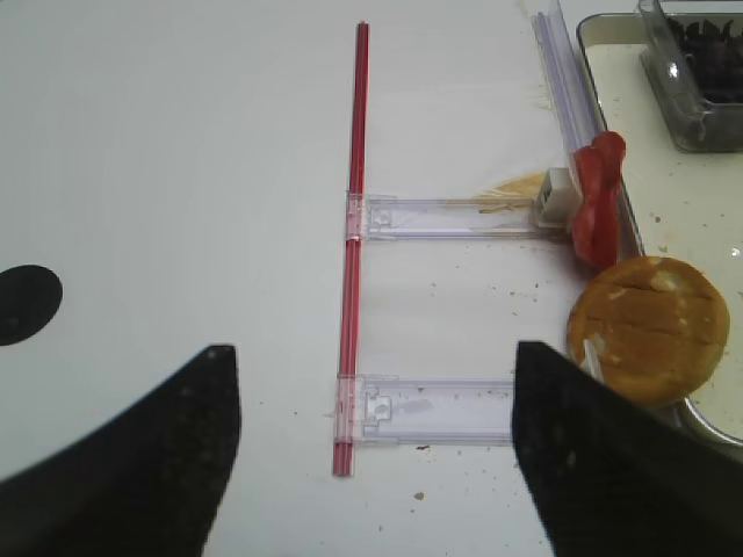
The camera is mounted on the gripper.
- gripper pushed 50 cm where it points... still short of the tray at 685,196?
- No.
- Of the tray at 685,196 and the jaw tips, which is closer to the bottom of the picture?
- The jaw tips.
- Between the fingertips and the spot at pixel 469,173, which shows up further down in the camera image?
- The fingertips.
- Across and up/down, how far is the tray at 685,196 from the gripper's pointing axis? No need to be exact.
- Right 21 cm, down 3 cm.
